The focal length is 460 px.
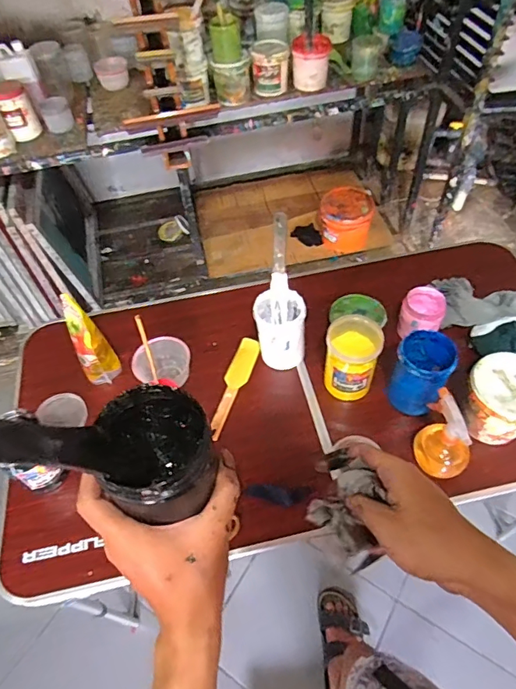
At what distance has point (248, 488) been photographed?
0.812 meters

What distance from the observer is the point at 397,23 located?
4.972 ft

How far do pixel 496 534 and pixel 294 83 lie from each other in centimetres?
155.4

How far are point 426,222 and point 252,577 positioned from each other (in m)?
1.568

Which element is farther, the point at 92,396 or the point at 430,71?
the point at 430,71

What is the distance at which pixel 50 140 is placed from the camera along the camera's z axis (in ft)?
4.644

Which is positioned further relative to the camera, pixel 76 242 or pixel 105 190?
pixel 105 190

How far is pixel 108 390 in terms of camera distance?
98.4cm

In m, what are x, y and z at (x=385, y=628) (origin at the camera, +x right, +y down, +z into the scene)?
(0.339, 0.756, 1.228)

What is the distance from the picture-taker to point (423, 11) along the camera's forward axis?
1517 mm

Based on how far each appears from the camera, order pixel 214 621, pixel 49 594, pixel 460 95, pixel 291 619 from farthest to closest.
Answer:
pixel 460 95, pixel 291 619, pixel 49 594, pixel 214 621

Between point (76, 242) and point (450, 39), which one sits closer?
point (450, 39)

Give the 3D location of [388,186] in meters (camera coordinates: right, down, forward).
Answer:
(0.584, -0.710, 2.070)

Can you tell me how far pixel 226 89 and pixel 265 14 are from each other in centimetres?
36.7

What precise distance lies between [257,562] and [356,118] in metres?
1.972

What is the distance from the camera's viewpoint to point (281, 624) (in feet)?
4.275

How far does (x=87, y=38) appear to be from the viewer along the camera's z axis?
5.282 feet

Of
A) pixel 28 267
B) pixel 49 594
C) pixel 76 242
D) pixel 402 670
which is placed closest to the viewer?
pixel 402 670

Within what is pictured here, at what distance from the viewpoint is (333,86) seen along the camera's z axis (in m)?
1.544

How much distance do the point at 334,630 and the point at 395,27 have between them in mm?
1837

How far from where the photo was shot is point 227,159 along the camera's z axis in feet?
7.872

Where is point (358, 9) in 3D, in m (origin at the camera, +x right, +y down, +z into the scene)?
(0.351, -1.171, 1.611)

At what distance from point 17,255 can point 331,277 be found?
3.532 ft
